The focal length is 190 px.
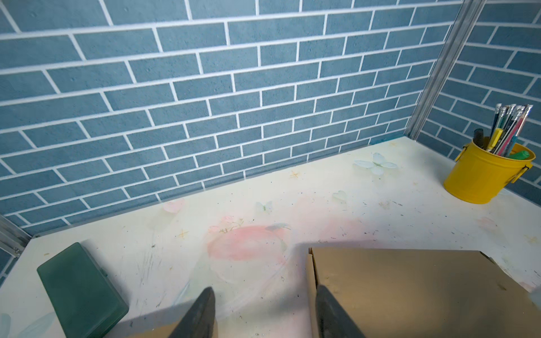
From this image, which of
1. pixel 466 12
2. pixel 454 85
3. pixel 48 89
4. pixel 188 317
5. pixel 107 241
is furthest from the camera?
pixel 454 85

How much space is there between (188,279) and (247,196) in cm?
22.3

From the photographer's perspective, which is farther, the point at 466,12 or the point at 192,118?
the point at 466,12

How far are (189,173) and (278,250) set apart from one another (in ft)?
1.021

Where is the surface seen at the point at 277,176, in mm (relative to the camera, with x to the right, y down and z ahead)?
(41, -20, 553)

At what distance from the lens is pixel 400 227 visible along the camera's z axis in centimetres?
41.1

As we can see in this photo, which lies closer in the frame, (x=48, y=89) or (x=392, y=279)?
(x=392, y=279)

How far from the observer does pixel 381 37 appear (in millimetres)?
479

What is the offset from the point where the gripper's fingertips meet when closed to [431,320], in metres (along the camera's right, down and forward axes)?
(0.201, 0.098, 0.128)

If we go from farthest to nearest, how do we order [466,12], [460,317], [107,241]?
[466,12] → [107,241] → [460,317]

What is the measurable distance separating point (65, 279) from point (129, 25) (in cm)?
42.6

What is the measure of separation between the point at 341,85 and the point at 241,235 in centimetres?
45.5

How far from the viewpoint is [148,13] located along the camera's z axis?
31.7 centimetres

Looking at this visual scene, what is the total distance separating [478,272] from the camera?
0.273 meters

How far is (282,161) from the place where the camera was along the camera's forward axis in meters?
0.610

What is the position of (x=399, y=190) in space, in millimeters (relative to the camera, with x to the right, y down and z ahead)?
(356, 14, 492)

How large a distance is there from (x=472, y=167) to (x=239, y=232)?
0.541m

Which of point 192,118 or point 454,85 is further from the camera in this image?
point 454,85

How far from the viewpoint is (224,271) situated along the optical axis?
361mm

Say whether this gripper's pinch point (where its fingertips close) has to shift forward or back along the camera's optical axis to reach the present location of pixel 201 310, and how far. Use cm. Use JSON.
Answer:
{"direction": "back", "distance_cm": 1.8}

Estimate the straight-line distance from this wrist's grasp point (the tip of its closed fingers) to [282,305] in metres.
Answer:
0.260

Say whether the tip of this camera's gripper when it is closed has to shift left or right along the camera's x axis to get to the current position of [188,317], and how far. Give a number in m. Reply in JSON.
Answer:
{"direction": "left", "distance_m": 0.028}

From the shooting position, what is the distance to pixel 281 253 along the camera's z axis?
381mm

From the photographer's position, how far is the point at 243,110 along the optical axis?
468 millimetres

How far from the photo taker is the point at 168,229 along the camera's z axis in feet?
1.437

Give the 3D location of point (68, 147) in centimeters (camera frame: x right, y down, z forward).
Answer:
(-40.2, -7.3, 39.1)

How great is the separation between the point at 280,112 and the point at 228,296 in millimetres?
414
